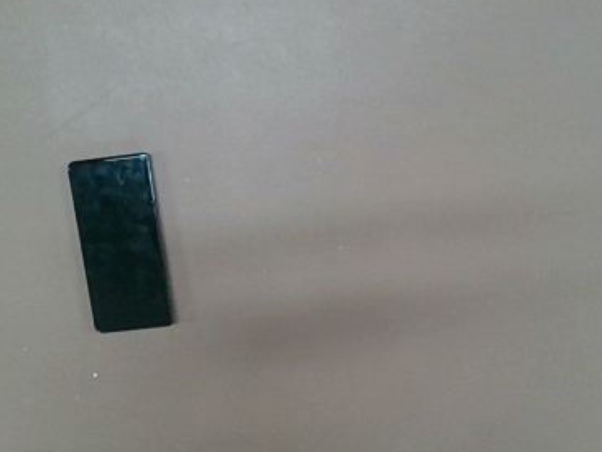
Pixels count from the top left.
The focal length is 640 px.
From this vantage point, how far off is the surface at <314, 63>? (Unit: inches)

21.7 inches

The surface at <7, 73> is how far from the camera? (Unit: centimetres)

54.3 centimetres

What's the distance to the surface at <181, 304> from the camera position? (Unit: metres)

0.583 metres

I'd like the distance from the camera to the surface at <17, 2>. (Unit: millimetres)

534 millimetres

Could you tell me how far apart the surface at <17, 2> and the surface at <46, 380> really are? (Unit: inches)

13.4 inches

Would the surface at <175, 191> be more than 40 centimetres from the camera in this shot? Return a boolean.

True

